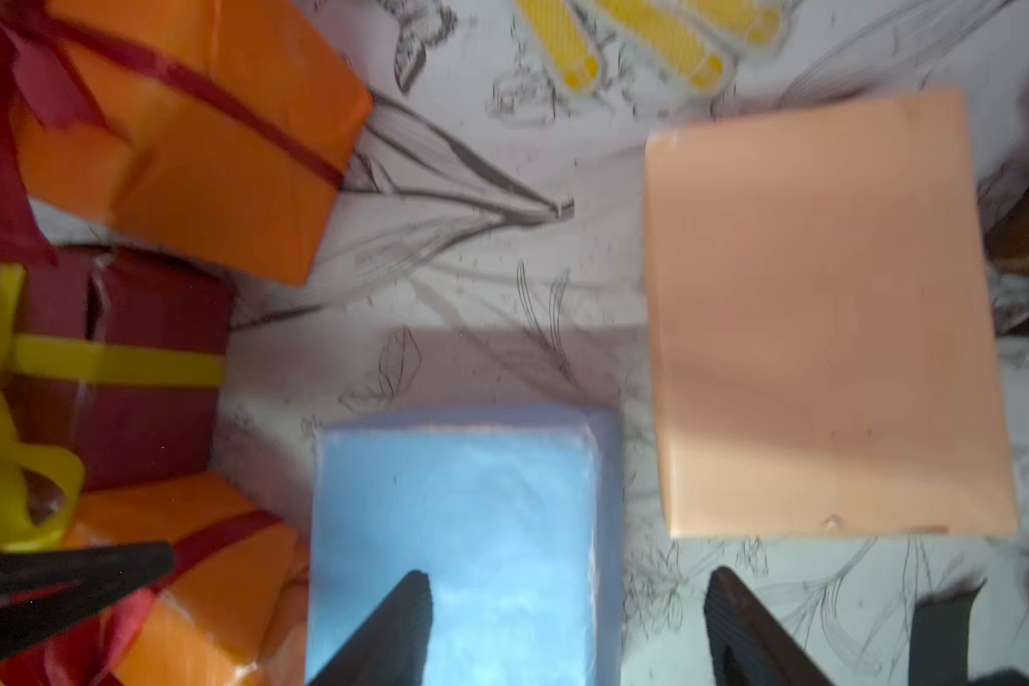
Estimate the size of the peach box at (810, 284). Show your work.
Actual size ≈ 16.5 cm
Opposite edges: (789, 111), (843, 537)
Size in pixels = √((843 − 789)² + (537 − 111)²) = 429 px
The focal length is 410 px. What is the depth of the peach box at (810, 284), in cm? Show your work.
Depth = focal length × actual size ÷ size in pixels = 410 × 16.5 ÷ 429 = 15.8 cm
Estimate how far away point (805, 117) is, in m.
0.17
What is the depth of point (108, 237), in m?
0.24
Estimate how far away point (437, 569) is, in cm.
17.3
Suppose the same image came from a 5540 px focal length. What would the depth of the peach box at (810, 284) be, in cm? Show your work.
Depth = focal length × actual size ÷ size in pixels = 5540 × 16.5 ÷ 429 = 213.1 cm
